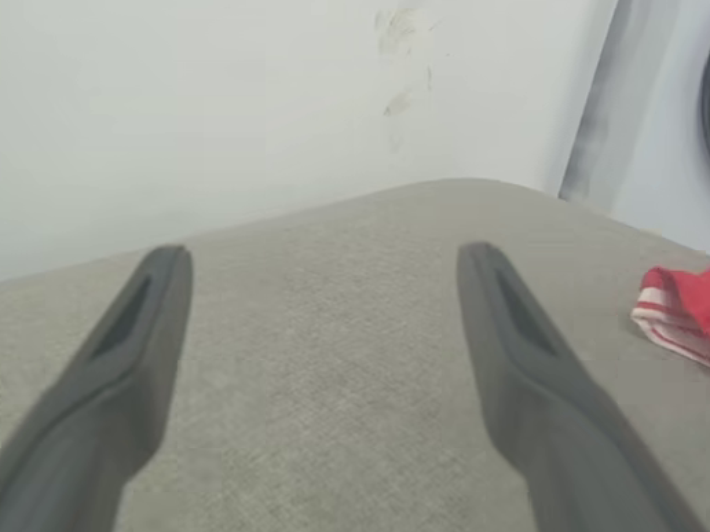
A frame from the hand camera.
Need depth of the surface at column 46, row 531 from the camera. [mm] 64 millimetres
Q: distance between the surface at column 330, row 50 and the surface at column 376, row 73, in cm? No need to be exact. 7 centimetres
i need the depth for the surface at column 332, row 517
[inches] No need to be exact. 9 inches
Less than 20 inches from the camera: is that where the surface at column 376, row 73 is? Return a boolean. false
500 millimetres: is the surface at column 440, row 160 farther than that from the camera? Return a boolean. true
